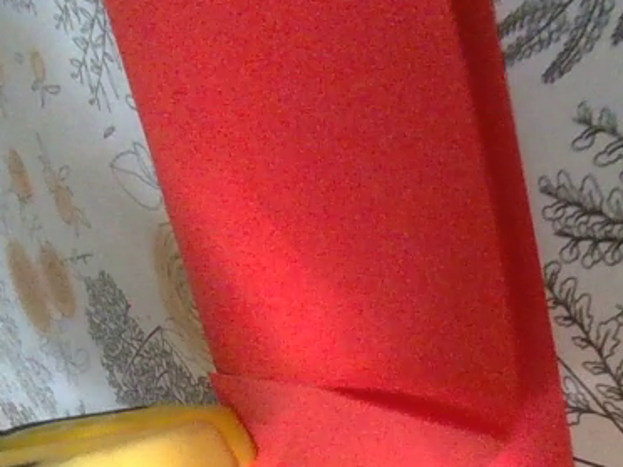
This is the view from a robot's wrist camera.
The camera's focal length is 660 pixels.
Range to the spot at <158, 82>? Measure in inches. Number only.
6

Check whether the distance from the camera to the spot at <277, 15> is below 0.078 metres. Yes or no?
No.

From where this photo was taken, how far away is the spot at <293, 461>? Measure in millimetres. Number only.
145

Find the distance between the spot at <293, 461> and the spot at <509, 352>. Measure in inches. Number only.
3

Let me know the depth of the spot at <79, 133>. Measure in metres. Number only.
0.19

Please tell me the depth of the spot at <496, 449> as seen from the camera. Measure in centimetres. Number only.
10

